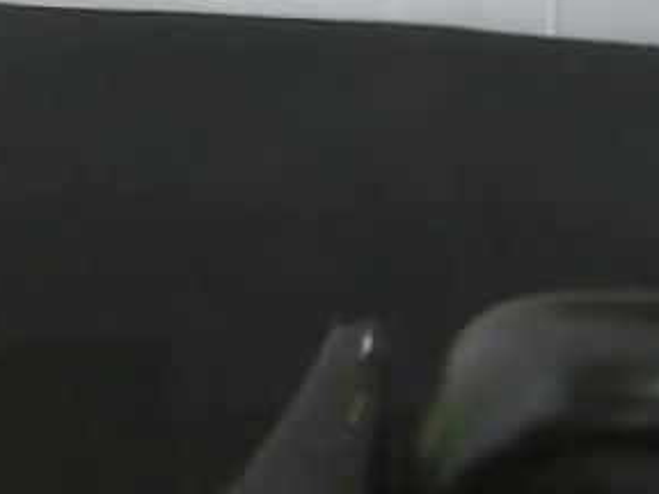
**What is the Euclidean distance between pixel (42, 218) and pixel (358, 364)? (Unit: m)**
about 0.351 m

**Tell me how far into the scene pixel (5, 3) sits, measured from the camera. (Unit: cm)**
about 65.0 cm

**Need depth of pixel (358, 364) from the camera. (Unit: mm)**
about 107 mm

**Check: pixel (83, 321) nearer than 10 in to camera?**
no

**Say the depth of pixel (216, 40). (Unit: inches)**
about 24.1 in

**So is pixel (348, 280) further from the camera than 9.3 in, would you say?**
yes

